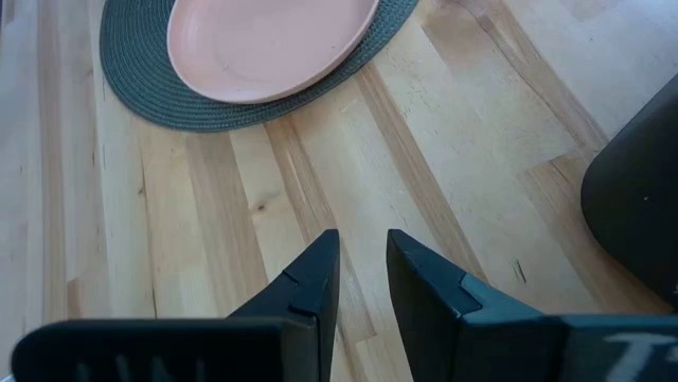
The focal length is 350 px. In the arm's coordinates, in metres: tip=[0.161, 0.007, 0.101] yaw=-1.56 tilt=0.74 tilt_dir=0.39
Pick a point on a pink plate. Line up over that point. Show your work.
Pink plate: pixel (252, 48)
Where the gripper would land: (415, 275)
Error right in the image ≈ -0.121 m
Error up in the image ≈ 0.189 m
Image right, in the arm's axes = (cos(yaw), sin(yaw)) = (cos(-1.56), sin(-1.56)) = (0.011, -1.000)
Image up, in the arm's axes = (-sin(yaw), cos(yaw)) = (1.000, 0.011)
Move = error right × image right + error up × image up = -0.121 × (0.011, -1.000) + 0.189 × (1.000, 0.011) = (0.188, 0.123) m
New position = tip + move = (0.161, 0.007) + (0.188, 0.123) = (0.349, 0.130) m
Distance to move = √(0.188² + 0.123²) = 0.225 m
Lined up before moving (within 0.02 m)? 0.225 ≥ 0.02, so no
